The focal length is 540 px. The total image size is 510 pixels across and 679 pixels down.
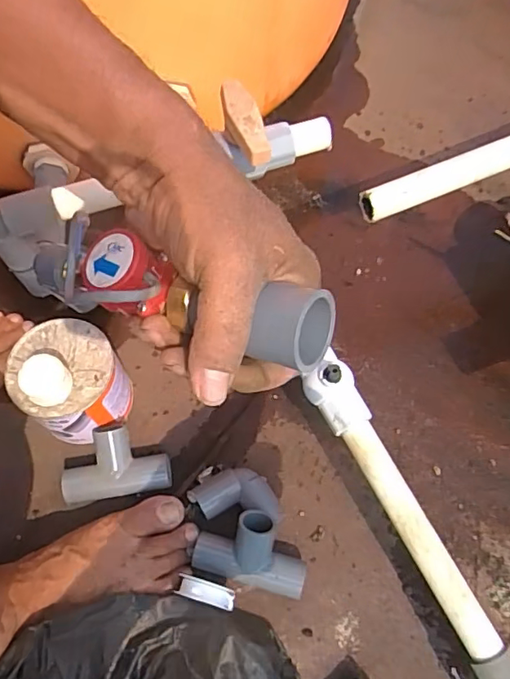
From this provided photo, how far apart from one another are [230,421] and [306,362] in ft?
1.042

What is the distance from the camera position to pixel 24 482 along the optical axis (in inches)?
20.86

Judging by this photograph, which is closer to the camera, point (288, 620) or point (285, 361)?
point (285, 361)

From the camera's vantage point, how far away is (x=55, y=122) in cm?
26.0

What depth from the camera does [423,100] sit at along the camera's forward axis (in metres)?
0.754

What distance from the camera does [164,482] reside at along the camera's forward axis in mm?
507

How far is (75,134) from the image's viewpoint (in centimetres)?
26.0

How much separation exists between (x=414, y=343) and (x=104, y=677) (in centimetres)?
44.3

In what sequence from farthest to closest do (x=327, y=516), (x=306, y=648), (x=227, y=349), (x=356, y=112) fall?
(x=356, y=112)
(x=327, y=516)
(x=306, y=648)
(x=227, y=349)

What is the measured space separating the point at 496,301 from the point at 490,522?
0.244 m

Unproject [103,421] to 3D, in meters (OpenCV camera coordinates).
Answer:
(-0.150, 0.082, 0.519)

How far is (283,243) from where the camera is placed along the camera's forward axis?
0.260 meters

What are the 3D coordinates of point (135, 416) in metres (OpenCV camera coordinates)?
(-0.127, 0.082, 0.558)

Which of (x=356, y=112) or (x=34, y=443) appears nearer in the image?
(x=34, y=443)

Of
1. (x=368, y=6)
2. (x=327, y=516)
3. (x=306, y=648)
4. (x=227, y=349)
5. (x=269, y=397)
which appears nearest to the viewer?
(x=227, y=349)

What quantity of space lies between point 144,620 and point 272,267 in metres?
0.356

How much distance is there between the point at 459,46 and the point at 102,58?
72.5 centimetres

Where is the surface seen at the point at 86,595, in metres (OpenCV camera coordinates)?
(-0.145, 0.219, 0.443)

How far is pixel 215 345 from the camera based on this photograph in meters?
0.239

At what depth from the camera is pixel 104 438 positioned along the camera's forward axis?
0.498m

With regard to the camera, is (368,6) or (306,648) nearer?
(306,648)

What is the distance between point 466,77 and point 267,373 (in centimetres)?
68.2

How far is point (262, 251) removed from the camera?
0.805 feet
